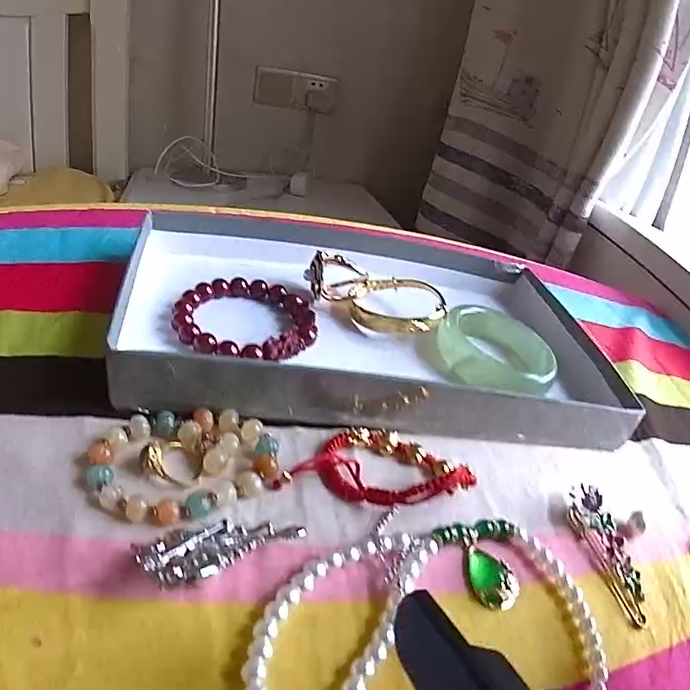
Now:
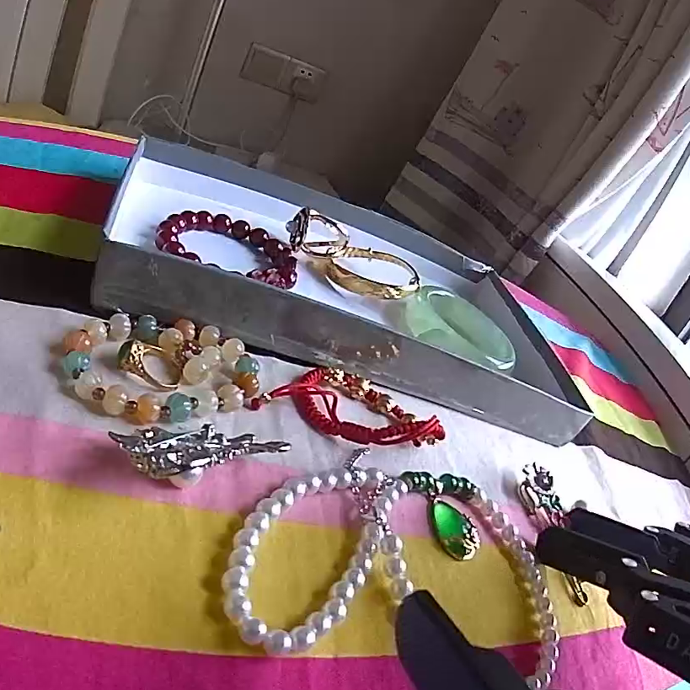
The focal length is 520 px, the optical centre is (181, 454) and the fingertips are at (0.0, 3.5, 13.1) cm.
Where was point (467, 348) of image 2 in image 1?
[501, 371]
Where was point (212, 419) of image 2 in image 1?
[233, 510]
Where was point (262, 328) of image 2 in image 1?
[281, 401]
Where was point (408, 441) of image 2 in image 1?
[438, 493]
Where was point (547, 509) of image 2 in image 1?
[599, 530]
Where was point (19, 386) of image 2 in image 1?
[51, 505]
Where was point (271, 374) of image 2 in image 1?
[294, 447]
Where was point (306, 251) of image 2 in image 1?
[326, 297]
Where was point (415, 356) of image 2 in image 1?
[443, 398]
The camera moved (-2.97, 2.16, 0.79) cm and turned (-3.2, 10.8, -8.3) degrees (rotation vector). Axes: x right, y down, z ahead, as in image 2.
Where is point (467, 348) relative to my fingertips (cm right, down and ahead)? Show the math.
In image 1: (501, 371)
Lens distortion: too large to triangulate
Depth: about 24.9 cm
Right of the camera: about 15.6 cm
Down from the camera: about -5.8 cm
From the fingertips = (right, down, depth) - fingertips = (15.6, -5.8, 24.9) - (0.0, 3.5, 13.1) = (15.6, -9.3, 11.8) cm
Would the fingertips close on that exact spot? no
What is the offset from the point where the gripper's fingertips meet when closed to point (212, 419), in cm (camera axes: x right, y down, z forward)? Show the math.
In image 1: (233, 510)
Lens distortion: small
Without the rotation = (233, 510) rotated by (3.2, -10.8, 8.3) degrees = (128, 481)
Shift in x = 128 - 212 = -84 px
Pixels from centre = 128 - 181 = -53 px
Depth = (focal length * move right - pixels from centre * move ahead) / shift = (520 * (-2.97) - (-53) * 0.79) / (-84) = (-1544.4 - (-41.87)) / (-84) = -1502.53 / (-84) = 17.9 cm
Right of the camera = (x - centre x) * depth / focal length = (212 - 181) * 17.9 / 520 = 1.1 cm
Down from the camera = (y - centre y) * depth / focal length = (419 - 454) * 17.9 / 520 = -1.2 cm
From the fingertips = (right, down, depth) - fingertips = (1.1, -1.2, 17.9) - (0.0, 3.5, 13.1) = (1.1, -4.7, 4.8) cm
Would the fingertips close on that exact spot? no
